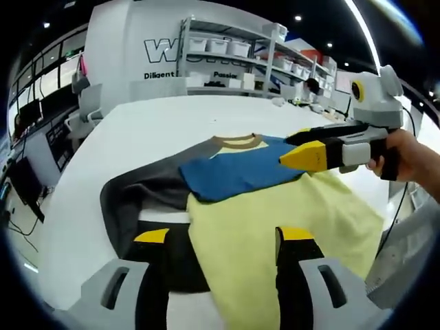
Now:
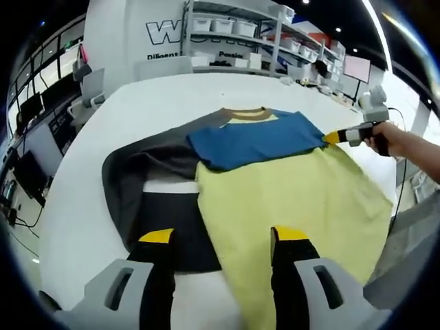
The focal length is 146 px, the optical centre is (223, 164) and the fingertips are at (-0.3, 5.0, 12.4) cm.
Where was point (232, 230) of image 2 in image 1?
[220, 257]
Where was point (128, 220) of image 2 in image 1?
[126, 246]
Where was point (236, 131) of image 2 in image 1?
[225, 162]
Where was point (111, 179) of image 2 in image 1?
[109, 209]
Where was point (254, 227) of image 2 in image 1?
[241, 254]
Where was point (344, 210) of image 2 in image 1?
[331, 233]
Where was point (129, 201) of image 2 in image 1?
[126, 230]
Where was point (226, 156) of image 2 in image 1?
[215, 187]
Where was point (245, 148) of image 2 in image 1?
[234, 179]
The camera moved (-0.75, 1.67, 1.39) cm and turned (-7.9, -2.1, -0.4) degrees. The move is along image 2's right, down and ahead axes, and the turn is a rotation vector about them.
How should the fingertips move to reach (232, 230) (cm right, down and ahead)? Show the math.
In image 1: (220, 257)
Lens distortion: too large to triangulate
Depth ≈ 13.2 cm
Right of the camera ≈ 0.9 cm
Down from the camera ≈ 6.4 cm
From the fingertips = (right, down, depth) − fingertips = (0.9, 6.4, 13.2) − (-0.3, 5.0, 12.4) = (1.2, 1.4, 0.8) cm
If I closed now, would that point be between the fingertips? maybe
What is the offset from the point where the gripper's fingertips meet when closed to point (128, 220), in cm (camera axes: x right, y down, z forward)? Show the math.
In image 1: (126, 246)
Lens distortion: too large to triangulate
Depth ≈ 11.9 cm
Right of the camera ≈ -9.8 cm
Down from the camera ≈ 5.7 cm
From the fingertips = (right, down, depth) − fingertips = (-9.8, 5.7, 11.9) − (-0.3, 5.0, 12.4) = (-9.5, 0.7, -0.5) cm
If I closed now, would that point be between the fingertips? no
